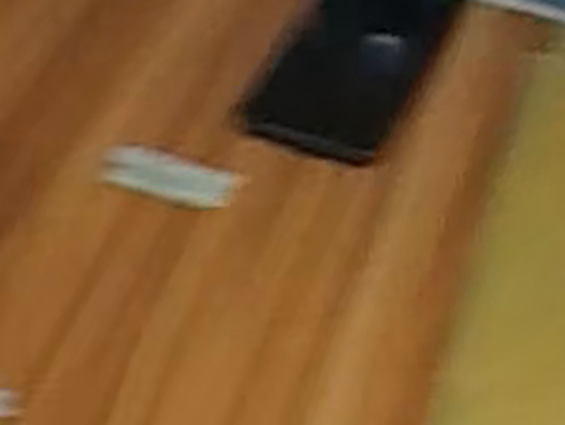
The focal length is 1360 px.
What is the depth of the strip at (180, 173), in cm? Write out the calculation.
Opposite edges: (105, 159), (231, 196)
Actual size ≈ 6.8 cm
Apparent size = √((231 - 105)² + (196 - 159)²) = 131 px
Depth = focal length × actual size / apparent size = 1360 × 6.8 / 131 = 70.6 cm
